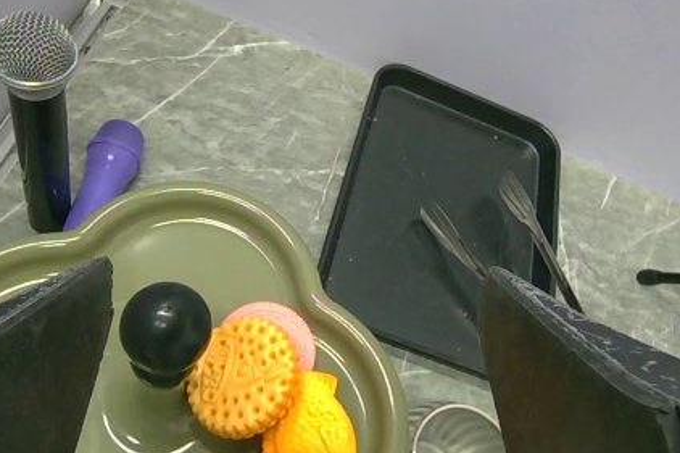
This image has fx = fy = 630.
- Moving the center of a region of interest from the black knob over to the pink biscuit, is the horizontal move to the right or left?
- right
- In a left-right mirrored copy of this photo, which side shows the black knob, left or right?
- right
